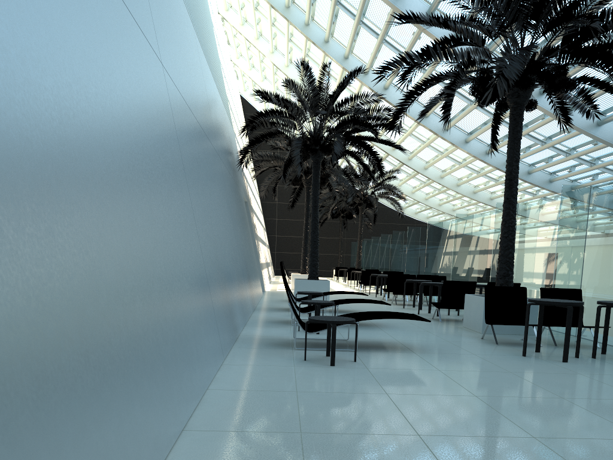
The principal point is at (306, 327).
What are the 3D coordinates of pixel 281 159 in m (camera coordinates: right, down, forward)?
(-0.97, -6.40, 19.96)

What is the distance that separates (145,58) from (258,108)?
35586 millimetres

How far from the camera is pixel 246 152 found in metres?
14.3

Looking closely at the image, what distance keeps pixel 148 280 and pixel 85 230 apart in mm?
949

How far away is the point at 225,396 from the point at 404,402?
1530 mm

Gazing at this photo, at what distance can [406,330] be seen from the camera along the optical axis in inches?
371

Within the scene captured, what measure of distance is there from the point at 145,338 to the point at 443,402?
104 inches

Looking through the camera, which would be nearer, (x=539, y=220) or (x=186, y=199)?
(x=186, y=199)

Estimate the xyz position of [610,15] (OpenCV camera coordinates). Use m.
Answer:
(5.06, -5.18, 8.68)

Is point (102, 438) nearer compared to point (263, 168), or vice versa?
point (102, 438)

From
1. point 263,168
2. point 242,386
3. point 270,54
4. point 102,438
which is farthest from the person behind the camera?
point 270,54

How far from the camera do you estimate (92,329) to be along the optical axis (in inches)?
90.8

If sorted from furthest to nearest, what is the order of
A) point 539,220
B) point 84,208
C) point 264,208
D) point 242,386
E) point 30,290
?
point 264,208 > point 539,220 > point 242,386 > point 84,208 > point 30,290

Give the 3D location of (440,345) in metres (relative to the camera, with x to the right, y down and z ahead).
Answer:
(2.00, 0.27, 7.78)

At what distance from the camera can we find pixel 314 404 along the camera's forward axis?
431 cm

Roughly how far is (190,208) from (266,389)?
2.23m

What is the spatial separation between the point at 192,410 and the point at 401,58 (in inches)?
310

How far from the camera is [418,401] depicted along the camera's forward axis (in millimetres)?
4524

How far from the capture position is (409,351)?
7.09m

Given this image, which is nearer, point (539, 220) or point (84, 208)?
point (84, 208)

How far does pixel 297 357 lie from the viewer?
640 centimetres

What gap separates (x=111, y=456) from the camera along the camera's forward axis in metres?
2.25

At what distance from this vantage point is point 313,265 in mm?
15196
